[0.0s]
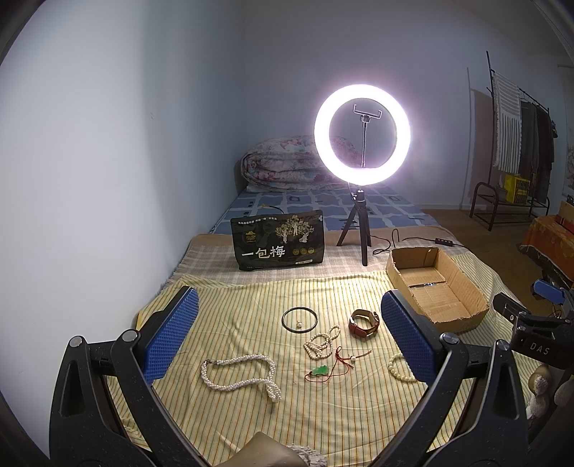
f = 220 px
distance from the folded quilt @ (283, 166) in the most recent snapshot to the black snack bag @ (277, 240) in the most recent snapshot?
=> about 81.7 centimeters
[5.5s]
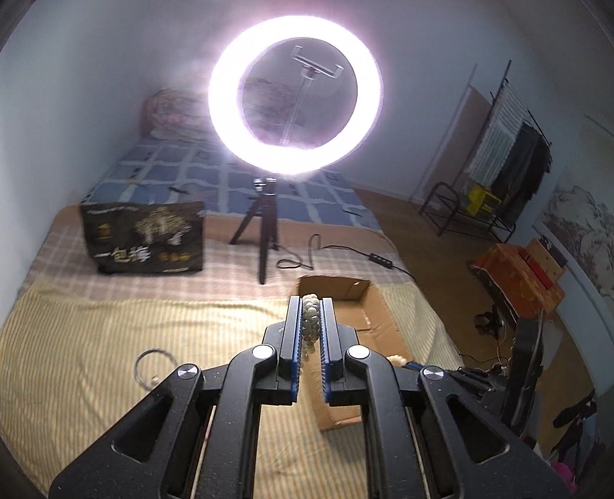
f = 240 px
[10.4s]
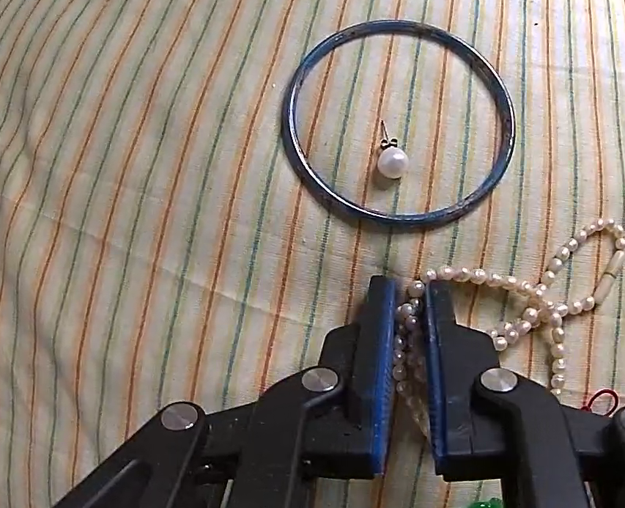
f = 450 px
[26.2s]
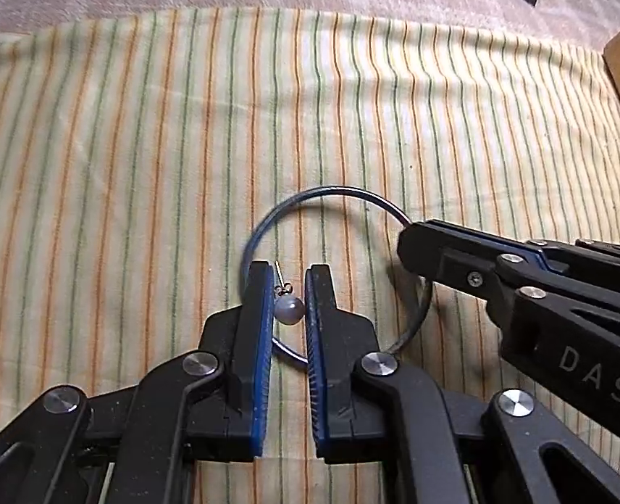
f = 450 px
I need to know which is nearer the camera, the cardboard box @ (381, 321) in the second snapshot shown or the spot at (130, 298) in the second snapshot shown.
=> the spot at (130, 298) in the second snapshot shown
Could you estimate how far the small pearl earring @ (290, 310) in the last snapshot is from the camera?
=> about 12.6 centimeters
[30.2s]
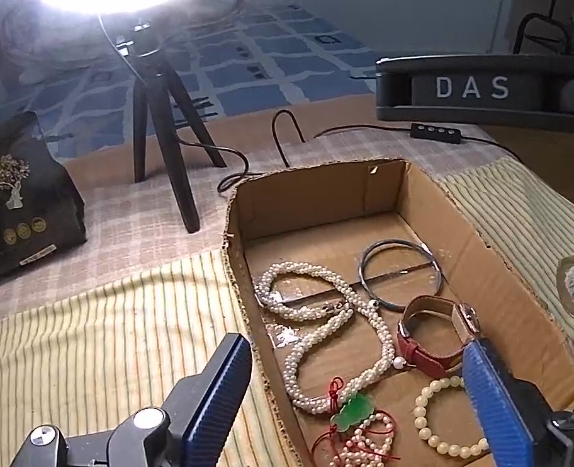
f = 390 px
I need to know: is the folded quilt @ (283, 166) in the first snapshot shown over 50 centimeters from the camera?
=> yep
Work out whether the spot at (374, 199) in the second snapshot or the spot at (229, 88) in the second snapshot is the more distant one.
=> the spot at (374, 199) in the second snapshot
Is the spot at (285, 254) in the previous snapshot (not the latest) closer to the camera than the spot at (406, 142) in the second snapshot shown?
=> yep
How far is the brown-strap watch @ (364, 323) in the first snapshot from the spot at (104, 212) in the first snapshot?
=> about 55.6 centimeters
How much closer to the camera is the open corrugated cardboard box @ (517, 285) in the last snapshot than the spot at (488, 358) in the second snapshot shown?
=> 68.5 centimeters
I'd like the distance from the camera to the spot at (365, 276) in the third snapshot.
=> about 12.3 centimeters
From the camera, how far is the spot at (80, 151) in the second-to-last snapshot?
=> about 15.3 centimeters
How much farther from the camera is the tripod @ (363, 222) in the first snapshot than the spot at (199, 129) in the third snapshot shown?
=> 45.9 centimeters
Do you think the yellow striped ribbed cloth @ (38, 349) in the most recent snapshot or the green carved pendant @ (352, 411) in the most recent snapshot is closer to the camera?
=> the green carved pendant
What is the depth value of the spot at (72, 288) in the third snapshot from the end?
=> about 12.6 centimeters
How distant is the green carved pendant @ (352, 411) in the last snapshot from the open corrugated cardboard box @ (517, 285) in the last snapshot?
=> about 14.1 centimeters
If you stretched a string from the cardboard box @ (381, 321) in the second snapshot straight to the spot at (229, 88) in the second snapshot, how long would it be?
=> about 46.9 centimeters
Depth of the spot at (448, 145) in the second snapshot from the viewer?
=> about 186.5 centimeters
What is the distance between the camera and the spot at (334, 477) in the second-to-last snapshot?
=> about 15.1 centimeters
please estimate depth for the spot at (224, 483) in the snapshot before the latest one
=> about 14.1 centimeters
